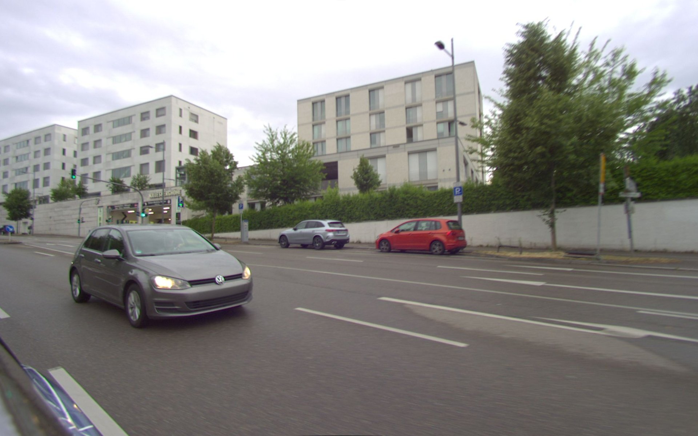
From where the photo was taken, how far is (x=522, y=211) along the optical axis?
19.4m

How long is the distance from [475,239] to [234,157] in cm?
1970

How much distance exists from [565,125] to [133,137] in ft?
224

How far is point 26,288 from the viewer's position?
8311 millimetres

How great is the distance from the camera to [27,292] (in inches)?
304

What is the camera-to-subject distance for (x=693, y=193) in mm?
15443

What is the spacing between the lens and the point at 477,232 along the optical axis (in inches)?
820

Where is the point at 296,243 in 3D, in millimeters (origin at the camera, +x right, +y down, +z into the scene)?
(-2680, 1473, 20857)

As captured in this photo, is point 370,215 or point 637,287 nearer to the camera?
point 637,287

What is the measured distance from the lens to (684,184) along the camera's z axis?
50.8 ft

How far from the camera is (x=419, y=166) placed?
1439 inches

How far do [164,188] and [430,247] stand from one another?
179ft

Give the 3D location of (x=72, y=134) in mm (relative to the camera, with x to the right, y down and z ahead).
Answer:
(-57381, -16966, 76763)

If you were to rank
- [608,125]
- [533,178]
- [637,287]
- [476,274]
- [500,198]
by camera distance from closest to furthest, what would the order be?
[637,287], [476,274], [608,125], [533,178], [500,198]

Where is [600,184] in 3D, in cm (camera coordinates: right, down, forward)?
(866, -108, 1221)

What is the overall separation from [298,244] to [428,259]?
29.6ft

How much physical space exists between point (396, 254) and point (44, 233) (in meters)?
73.6

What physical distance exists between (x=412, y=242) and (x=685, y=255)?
991cm

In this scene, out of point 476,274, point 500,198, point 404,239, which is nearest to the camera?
point 476,274

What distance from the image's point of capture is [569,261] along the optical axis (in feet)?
39.8

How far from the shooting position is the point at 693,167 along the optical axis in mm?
15567

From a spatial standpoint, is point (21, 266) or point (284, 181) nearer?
point (21, 266)

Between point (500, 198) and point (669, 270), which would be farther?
point (500, 198)
